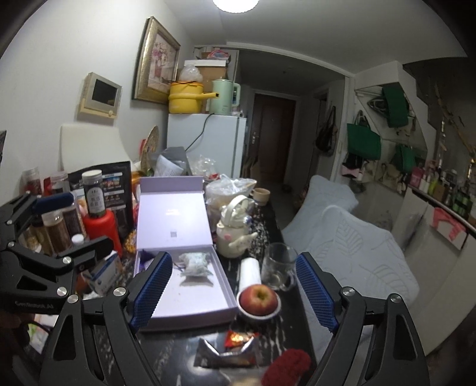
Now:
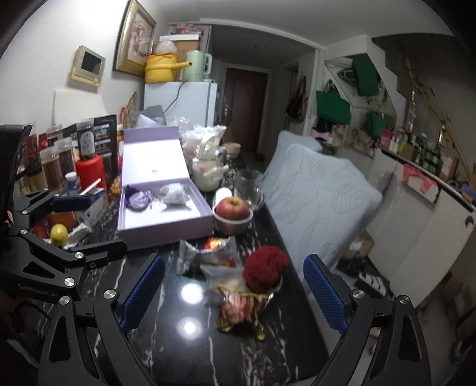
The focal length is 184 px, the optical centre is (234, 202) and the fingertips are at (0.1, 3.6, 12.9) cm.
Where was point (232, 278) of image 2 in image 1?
[251, 377]
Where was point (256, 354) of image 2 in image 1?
out of view
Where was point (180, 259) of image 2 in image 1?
[198, 354]
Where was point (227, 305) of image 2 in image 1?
out of view
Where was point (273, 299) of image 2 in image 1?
out of view
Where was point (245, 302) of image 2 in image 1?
out of view
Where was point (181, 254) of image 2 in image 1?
[199, 350]
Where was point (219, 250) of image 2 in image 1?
[240, 353]
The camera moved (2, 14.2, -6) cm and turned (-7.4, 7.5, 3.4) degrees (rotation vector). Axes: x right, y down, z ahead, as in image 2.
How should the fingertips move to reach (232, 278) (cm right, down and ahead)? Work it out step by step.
Same point in image 1: (251, 377)
Lens distortion: too large to triangulate
Estimated depth ≈ 30.5 cm
Right of the camera ≈ -0.3 cm
Down from the camera ≈ 13.3 cm
From the fingertips = (right, down, depth) − fingertips = (-0.3, 13.3, 30.5) − (0.1, 3.6, 12.9) = (-0.4, 9.7, 17.6) cm
Between the fingers? no
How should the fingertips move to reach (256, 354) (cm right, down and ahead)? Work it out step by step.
Same point in image 1: out of view, so can't triangulate
Estimated depth ≈ 20.1 cm
Right of the camera ≈ 3.4 cm
Down from the camera ≈ 22.6 cm
From the fingertips = (right, down, depth) − fingertips = (3.4, 22.6, 20.1) − (0.1, 3.6, 12.9) = (3.3, 19.0, 7.2) cm
Between the fingers? no
